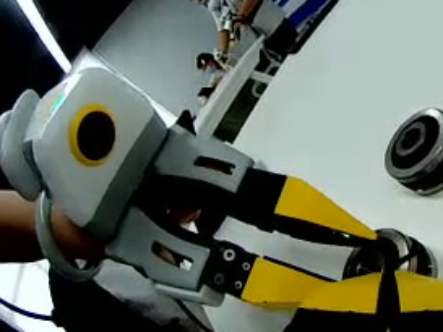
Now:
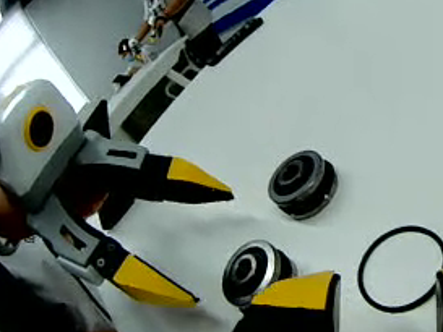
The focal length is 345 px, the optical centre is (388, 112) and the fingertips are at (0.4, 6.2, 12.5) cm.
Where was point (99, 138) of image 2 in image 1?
[186, 134]
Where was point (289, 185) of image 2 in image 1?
[411, 155]
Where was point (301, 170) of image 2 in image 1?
[423, 135]
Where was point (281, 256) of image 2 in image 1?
[413, 243]
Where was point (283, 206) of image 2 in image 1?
[407, 181]
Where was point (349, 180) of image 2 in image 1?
out of view
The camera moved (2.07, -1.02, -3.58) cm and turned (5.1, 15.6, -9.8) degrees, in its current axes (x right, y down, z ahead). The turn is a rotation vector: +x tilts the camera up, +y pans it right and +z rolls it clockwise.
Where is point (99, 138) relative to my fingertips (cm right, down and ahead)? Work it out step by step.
Match in image 1: (186, 134)
Lens distortion: too large to triangulate
Depth: about 19.2 cm
Right of the camera: about -21.7 cm
Down from the camera: about 2.0 cm
From the fingertips = (right, down, depth) - fingertips = (-21.7, 2.0, 19.2) - (0.4, 6.2, 12.5) = (-22.1, -4.2, 6.7) cm
Is that point where the fingertips would close? no
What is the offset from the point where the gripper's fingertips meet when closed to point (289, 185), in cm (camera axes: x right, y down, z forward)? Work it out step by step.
Match in image 1: (411, 155)
Lens distortion: too large to triangulate
Depth: about 19.6 cm
Right of the camera: about -5.8 cm
Down from the camera: about 4.3 cm
From the fingertips = (right, down, depth) - fingertips = (-5.8, 4.3, 19.6) - (0.4, 6.2, 12.5) = (-6.2, -1.9, 7.1) cm
Is that point where the fingertips would close? no
